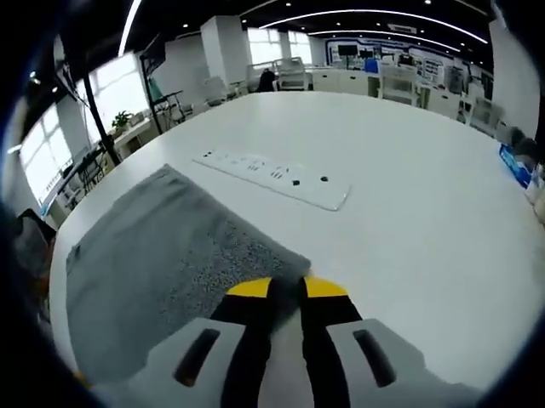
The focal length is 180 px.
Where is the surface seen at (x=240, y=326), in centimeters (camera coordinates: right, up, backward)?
(-1.7, -5.2, -5.8)

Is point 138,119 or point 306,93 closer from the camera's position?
point 306,93

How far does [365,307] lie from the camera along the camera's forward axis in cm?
9.9

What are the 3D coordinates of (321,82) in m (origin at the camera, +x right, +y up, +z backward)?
(0.533, 1.586, -2.038)

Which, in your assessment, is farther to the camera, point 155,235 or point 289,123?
point 289,123

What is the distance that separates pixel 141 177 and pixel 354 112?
0.539m

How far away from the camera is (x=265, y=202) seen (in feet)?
0.634

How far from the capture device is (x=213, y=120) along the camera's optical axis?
53.8cm

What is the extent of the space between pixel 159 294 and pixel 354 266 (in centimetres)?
16.6

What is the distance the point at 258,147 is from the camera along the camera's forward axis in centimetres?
30.1

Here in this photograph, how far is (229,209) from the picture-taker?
0.193 m

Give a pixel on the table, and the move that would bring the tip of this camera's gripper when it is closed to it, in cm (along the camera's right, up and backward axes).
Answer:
(410, 170), offset (16.3, 9.4, -7.2)

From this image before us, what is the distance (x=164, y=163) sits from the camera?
337 millimetres

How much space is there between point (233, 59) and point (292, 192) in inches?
175.03

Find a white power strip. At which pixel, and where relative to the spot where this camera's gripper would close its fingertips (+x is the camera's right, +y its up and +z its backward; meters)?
[278, 174], offset (-0.017, 0.086, -0.102)

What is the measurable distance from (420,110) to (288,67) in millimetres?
2357

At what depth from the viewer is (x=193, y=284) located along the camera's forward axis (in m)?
0.122

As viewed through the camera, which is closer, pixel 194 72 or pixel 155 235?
pixel 155 235

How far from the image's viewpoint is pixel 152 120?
60.61 inches
